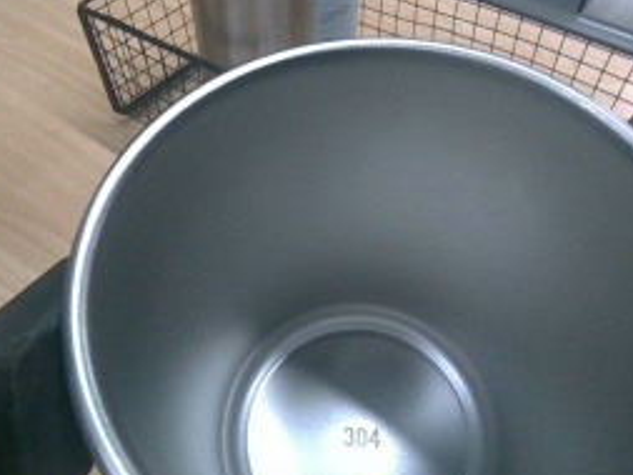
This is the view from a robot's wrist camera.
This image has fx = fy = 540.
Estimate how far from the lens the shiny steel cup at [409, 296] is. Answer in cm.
11.1 cm
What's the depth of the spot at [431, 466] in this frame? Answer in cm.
10.1 cm
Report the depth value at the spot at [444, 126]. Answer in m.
0.090 m
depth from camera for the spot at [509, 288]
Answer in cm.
9.6 cm
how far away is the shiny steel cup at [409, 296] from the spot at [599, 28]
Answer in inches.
69.0 in
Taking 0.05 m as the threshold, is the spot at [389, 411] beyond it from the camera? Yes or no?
Yes
